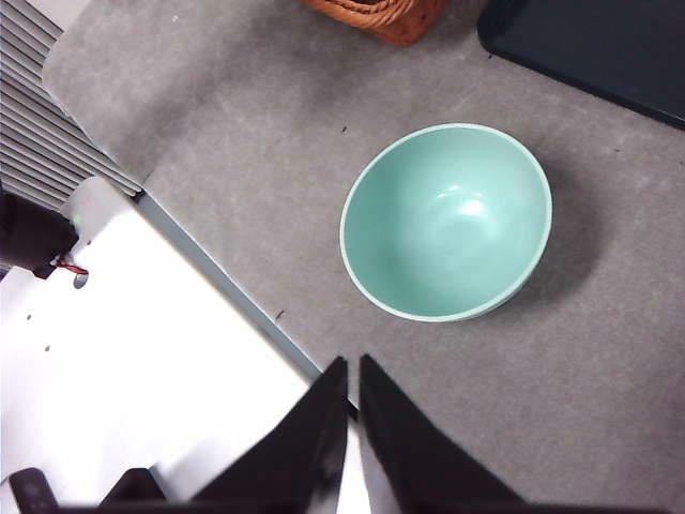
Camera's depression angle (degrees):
58
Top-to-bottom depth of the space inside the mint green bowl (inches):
2.0
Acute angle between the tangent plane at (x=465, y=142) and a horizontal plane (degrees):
69
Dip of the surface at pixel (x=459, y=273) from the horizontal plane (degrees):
8
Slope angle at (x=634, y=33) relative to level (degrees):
1
